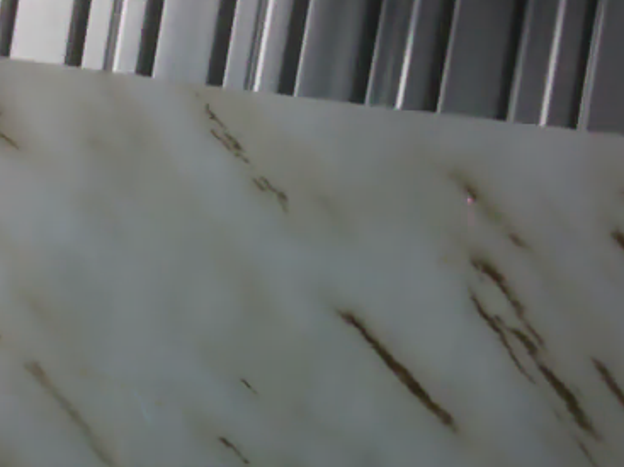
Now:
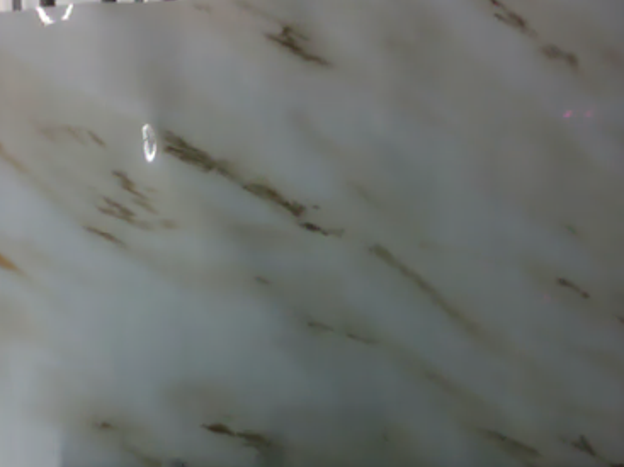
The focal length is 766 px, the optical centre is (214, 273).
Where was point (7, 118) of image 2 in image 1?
out of view
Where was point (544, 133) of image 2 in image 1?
[239, 273]
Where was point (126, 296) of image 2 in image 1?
out of view
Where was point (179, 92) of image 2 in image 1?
out of view
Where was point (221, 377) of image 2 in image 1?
out of view
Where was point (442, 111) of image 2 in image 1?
[134, 226]
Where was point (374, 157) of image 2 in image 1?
[50, 261]
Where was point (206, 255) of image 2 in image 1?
out of view
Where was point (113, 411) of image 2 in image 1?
out of view
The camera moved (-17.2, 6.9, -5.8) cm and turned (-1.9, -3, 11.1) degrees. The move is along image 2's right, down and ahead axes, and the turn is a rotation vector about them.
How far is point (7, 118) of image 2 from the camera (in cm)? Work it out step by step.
Match in image 1: out of view, so can't triangulate
Depth by eye: about 50.3 cm
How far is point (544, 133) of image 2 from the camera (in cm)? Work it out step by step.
Match in image 1: (239, 273)
Lens distortion: small
With the camera's turn undone = (239, 273) rotated by (1.9, 3, -11.1) degrees = (276, 239)
Disparity in x = 276 - 544 = -268 px
Pixels from centre = 276 - 214 = 62 px
Depth = (focal length * move right - pixels from centre * move ahead) / disparity = (766 * (-17.2) - 62 * (-5.8)) / (-268) = (-13175.2 - (-359.6)) / (-268) = -12815.6 / (-268) = 47.8 cm
